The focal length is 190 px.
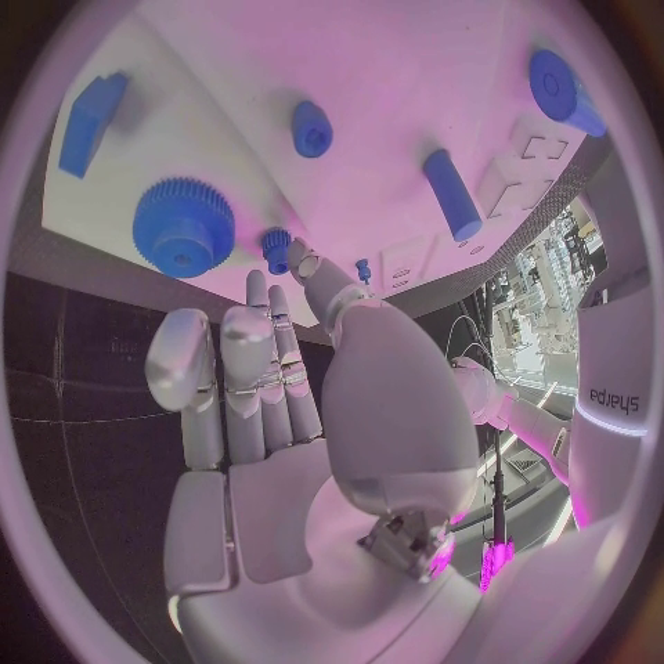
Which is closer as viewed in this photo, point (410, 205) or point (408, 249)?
point (410, 205)

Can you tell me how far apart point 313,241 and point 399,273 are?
134 millimetres

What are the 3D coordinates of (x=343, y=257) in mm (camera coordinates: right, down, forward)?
(17, -57, 176)

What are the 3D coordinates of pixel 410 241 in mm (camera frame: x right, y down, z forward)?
(84, -72, 167)

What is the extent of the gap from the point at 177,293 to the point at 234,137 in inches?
5.68

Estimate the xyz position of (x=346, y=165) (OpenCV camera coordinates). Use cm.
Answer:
(1.0, -6.3, 7.5)

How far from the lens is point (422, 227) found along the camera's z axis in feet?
0.483

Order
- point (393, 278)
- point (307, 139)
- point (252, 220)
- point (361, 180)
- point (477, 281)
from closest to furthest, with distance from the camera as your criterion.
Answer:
point (307, 139)
point (361, 180)
point (252, 220)
point (393, 278)
point (477, 281)

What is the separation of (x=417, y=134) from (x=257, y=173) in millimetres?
79

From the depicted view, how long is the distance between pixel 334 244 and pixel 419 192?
76 millimetres

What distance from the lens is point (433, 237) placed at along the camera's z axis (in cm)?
16.4

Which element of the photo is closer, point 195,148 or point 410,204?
point 195,148

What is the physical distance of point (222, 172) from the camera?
7.0 centimetres

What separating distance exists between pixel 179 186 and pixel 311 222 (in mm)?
76

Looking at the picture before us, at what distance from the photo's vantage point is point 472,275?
34.8 cm

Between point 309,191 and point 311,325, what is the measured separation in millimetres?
298

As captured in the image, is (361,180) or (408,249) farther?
(408,249)

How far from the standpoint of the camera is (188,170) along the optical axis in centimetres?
6.1

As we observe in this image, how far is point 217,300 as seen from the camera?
0.609ft

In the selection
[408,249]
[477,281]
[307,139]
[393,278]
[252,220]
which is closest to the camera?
[307,139]

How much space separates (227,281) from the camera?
15.9 cm

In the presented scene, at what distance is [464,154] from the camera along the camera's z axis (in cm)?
6.8

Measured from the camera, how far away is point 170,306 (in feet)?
0.532
